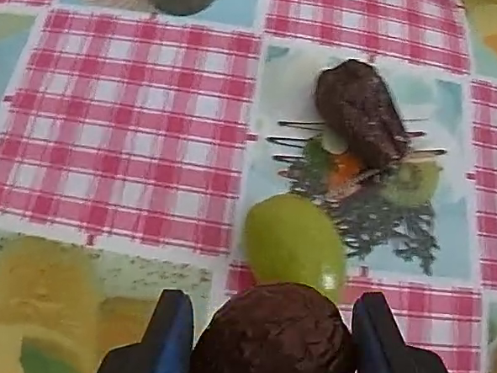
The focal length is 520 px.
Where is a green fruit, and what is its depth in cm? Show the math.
Pixel: (292, 242)
Edge pixels: (244, 230), (345, 256)
Size in the image = sqrt((345 - 244)^2 + (256 - 230)^2) = 104 px
Actual size ≈ 4.1 cm
Depth = focal length * actual size / size in the image = 520 * 4.1 / 104 = 20.5 cm
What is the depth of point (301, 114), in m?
0.258
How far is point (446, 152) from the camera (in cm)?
26.2
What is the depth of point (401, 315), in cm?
22.0
